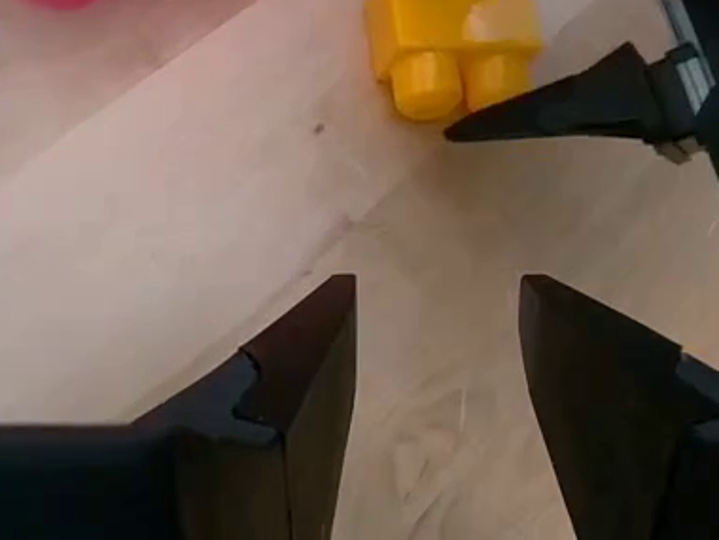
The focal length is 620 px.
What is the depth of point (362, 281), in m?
0.241
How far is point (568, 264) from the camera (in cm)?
27.0
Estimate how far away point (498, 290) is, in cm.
25.7
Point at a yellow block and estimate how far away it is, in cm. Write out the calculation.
Location: (451, 33)
Edges: (370, 40), (542, 46)
Apparent size = √((542 - 370)² + (46 - 40)²) = 172 px
Actual size ≈ 7.1 cm
Distance from the camera = focal length · actual size / apparent size = 620 · 7.1 / 172 = 25.6 cm
